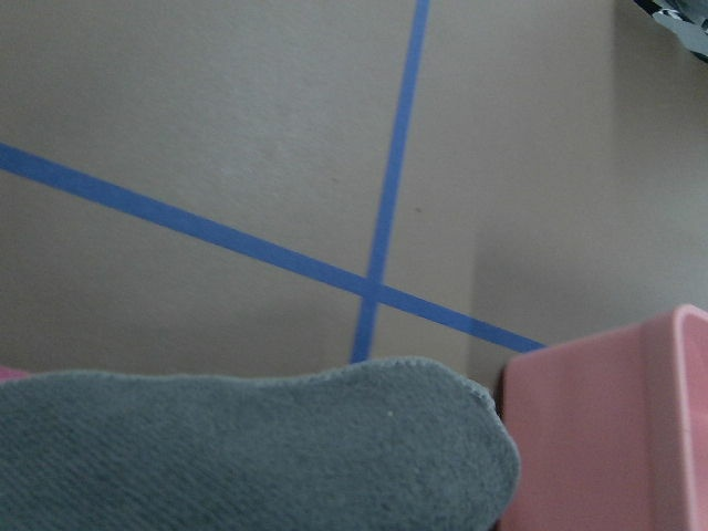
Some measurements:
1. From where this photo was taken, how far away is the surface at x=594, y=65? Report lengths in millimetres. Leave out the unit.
435
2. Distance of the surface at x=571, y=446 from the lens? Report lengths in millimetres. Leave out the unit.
229
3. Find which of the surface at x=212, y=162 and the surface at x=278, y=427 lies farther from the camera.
surface at x=212, y=162
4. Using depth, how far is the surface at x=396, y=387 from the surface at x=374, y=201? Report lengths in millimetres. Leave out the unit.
129
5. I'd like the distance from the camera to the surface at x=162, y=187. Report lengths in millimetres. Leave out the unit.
219
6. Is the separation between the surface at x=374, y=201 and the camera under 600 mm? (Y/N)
Y.
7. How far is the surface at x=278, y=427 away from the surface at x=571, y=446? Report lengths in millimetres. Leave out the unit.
143
